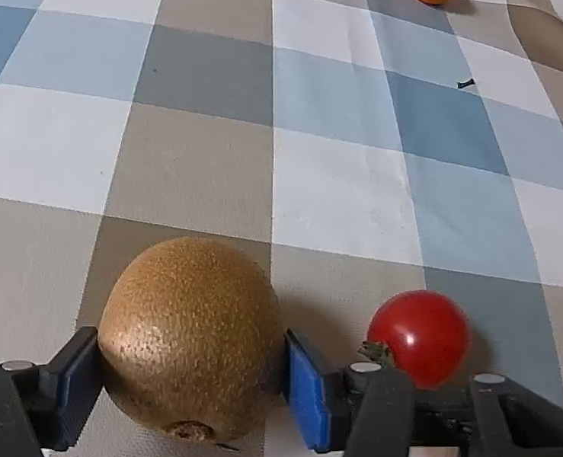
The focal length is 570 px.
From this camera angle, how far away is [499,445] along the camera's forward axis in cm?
7.7

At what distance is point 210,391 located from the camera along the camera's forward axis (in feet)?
0.409

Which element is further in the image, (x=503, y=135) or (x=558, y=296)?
(x=503, y=135)

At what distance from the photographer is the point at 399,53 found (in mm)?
317

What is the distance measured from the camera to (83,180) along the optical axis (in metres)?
0.206

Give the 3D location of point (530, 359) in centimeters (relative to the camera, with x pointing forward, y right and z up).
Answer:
(21.2, 10.3, -5.3)

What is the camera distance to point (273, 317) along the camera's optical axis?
0.141 metres

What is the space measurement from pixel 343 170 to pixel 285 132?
0.031m

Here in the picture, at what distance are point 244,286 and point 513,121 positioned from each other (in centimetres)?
23.6

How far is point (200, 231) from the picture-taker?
0.206 m

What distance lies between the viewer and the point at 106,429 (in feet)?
0.507

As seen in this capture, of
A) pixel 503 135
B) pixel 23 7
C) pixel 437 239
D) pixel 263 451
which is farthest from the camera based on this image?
pixel 503 135

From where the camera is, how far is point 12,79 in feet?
0.748

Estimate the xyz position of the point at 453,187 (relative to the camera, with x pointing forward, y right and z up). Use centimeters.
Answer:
(25.8, 8.1, 1.8)

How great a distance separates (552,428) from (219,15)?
0.270 meters

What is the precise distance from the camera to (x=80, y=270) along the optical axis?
0.601 feet

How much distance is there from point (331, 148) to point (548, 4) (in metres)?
0.306

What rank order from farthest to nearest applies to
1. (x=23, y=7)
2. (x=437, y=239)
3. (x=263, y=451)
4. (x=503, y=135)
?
(x=503, y=135) > (x=23, y=7) > (x=437, y=239) > (x=263, y=451)

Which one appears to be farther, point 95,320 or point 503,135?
point 503,135

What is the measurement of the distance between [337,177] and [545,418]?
0.166m

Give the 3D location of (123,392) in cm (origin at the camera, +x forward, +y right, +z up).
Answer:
(12.5, -3.6, -3.9)

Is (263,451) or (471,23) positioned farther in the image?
(471,23)
